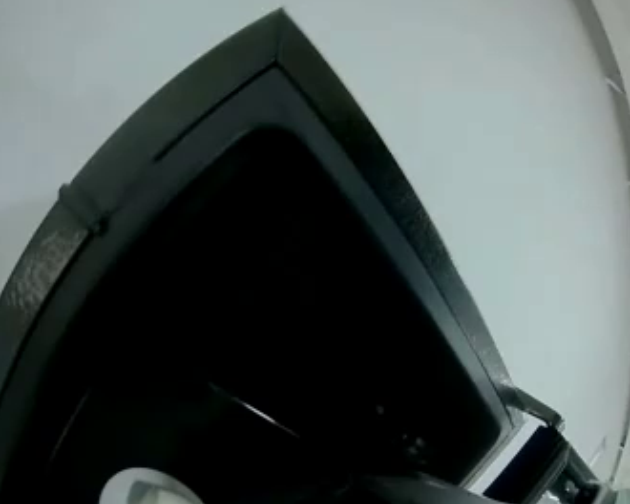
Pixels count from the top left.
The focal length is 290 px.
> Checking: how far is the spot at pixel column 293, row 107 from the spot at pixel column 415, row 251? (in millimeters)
83
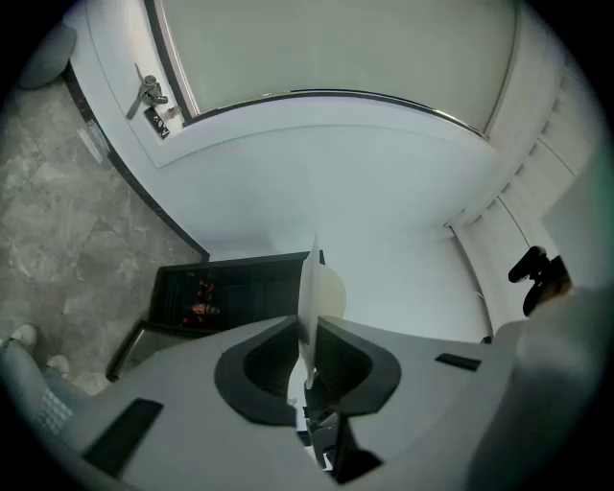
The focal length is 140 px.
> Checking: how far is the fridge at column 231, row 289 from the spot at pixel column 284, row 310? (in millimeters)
379
